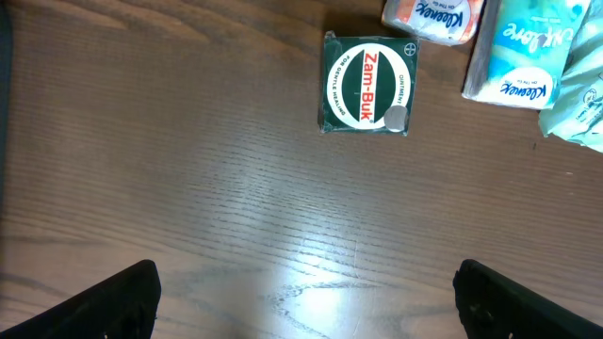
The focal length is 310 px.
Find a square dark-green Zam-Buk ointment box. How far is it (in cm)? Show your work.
Pixel: (369, 74)
Edges: (364, 132), (372, 36)
Size in pixels = √((372 - 364)² + (132 - 36)²) = 96 px
Physical size ≈ 6.1 cm
Depth = focal length × physical size / size in pixels = 310 × 6.1 / 96 = 19.7 cm
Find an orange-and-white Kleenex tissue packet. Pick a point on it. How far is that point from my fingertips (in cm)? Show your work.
Where the fingertips would meet: pixel (300, 278), depth ≈ 9.5 cm
Orange-and-white Kleenex tissue packet: pixel (440, 20), depth ≈ 18.6 cm
Ahead = object depth - fingertip depth = 18.6 - 9.5 = 9.1 cm
Right of the fingertips ≈ 8.5 cm
Down from the fingertips ≈ -12.6 cm
Distance = √(ahead² + right² + down²) = √(9.1² + 8.5² + (-12.6)²) = 17.7 cm
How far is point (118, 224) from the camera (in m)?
0.26
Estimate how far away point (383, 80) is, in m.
0.20
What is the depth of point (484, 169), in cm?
23.9
